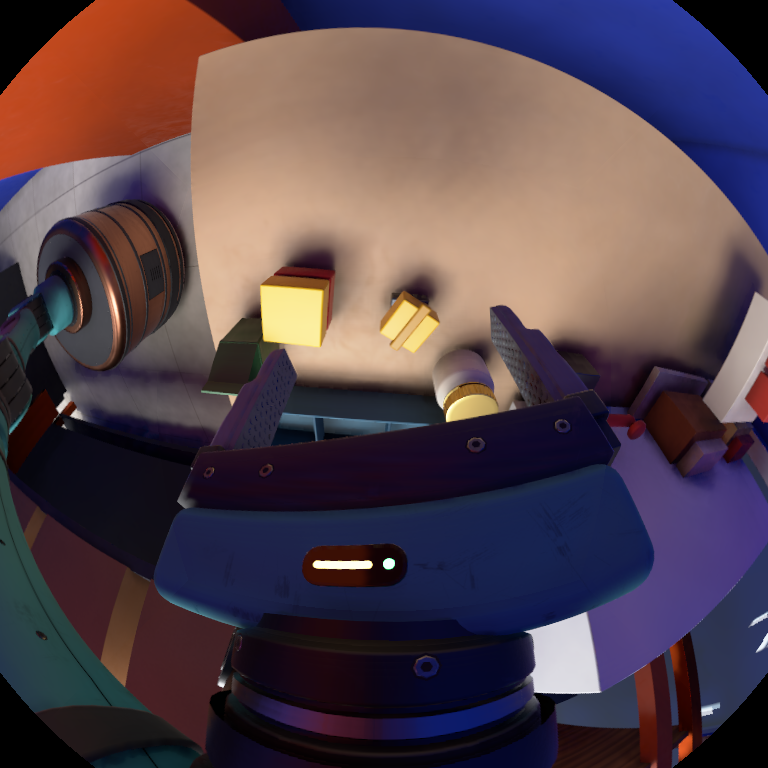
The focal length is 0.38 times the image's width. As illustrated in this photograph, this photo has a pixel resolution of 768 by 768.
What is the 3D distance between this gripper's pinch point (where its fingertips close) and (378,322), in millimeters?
151

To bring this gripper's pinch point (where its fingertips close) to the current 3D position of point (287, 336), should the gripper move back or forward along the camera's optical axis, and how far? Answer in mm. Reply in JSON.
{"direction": "forward", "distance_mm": 91}

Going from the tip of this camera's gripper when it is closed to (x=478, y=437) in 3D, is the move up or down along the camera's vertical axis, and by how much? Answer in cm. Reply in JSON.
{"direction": "down", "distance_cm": 3.4}

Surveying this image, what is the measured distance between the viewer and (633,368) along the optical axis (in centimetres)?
32.0

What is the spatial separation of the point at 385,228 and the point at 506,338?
0.580 feet

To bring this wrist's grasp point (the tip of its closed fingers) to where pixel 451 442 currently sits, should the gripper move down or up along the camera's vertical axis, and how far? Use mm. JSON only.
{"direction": "down", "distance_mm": 35}

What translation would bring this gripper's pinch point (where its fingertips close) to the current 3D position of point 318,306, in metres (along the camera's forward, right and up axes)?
(0.074, -0.055, 0.041)

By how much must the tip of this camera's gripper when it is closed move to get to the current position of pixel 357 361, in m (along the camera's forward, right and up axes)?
(0.175, -0.032, 0.003)

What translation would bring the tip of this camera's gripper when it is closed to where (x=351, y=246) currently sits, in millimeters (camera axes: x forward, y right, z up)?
(97, -32, 106)

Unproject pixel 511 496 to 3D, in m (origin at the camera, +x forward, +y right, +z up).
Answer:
(0.047, 0.023, -0.021)

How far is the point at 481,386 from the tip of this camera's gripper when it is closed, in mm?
150

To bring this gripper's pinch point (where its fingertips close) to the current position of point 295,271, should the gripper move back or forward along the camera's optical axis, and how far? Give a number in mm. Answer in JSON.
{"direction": "forward", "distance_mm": 95}

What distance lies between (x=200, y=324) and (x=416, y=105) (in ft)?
4.117

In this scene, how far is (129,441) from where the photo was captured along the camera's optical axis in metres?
1.352

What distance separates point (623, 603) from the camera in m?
0.134

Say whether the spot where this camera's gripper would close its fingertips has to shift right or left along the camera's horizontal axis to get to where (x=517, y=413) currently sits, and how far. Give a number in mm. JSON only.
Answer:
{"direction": "right", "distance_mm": 30}

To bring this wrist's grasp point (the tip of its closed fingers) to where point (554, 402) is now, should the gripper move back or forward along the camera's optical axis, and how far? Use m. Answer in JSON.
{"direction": "back", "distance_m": 0.089}

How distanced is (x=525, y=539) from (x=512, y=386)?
1.106 ft

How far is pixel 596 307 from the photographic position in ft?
0.888

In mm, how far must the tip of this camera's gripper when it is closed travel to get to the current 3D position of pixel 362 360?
176
